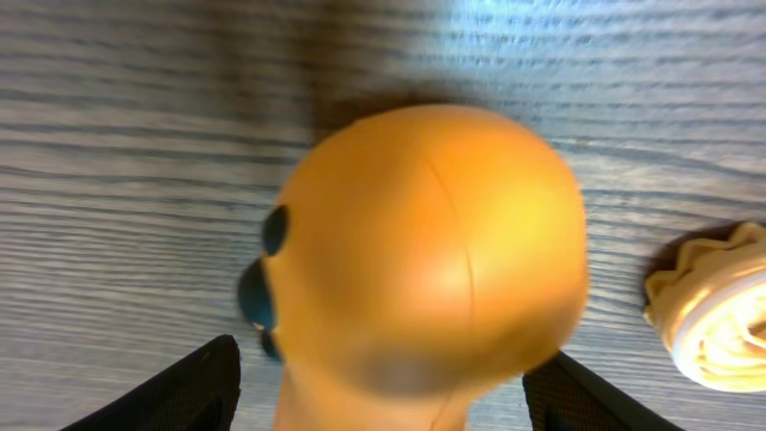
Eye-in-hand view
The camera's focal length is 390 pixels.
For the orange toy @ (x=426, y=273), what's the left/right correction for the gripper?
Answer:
7 mm to the right, more or less.
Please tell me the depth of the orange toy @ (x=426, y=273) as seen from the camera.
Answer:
57 mm or so.
